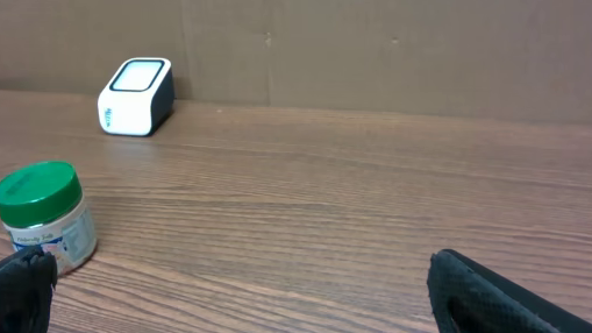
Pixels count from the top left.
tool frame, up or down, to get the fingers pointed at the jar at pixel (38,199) Down
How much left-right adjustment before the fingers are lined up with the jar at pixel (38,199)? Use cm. 16.8 cm to the left
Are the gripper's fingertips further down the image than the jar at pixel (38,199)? Yes
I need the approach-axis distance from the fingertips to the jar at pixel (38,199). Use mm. Approx. 175 mm
